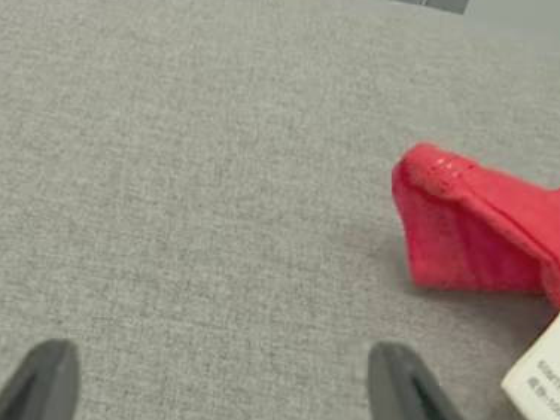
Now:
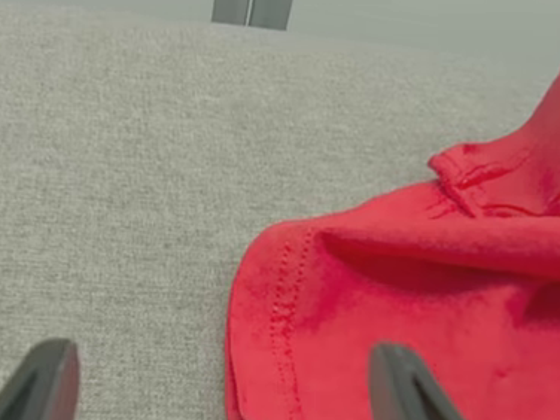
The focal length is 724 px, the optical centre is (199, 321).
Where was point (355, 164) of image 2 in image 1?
out of view
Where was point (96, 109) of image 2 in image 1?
[330, 52]
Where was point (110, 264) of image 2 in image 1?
[355, 186]
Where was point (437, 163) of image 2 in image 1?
out of view
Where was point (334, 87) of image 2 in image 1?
[549, 61]
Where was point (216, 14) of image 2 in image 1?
out of view
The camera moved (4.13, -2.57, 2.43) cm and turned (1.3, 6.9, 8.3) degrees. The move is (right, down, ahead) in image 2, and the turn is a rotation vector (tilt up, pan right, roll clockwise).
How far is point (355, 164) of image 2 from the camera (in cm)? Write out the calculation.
Match in image 1: out of view, so can't triangulate
Depth: about 27.0 cm
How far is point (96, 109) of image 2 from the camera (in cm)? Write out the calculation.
Match in image 1: (330, 52)
Lens distortion: small
With the camera's turn undone = (330, 52) rotated by (-1.3, -6.9, -8.3) degrees = (203, 64)
Disparity in x = 203 - 96 = 107 px
Pixels from centre = 203 - 199 = 4 px
Depth = (focal length * move right - pixels from centre * move ahead) / disparity = (724 * 4.13 - 4 * 2.43) / 107 = (2990.12 - 9.72) / 107 = 2980.4 / 107 = 27.9 cm
